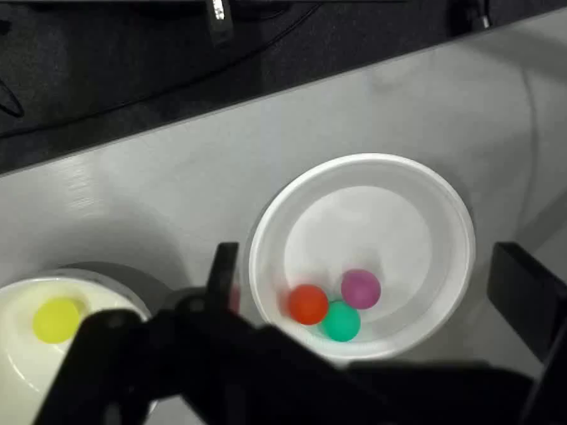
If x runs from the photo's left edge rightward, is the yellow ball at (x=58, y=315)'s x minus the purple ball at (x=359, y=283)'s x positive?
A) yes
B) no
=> B
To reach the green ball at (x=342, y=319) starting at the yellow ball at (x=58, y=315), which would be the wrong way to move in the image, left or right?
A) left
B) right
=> A
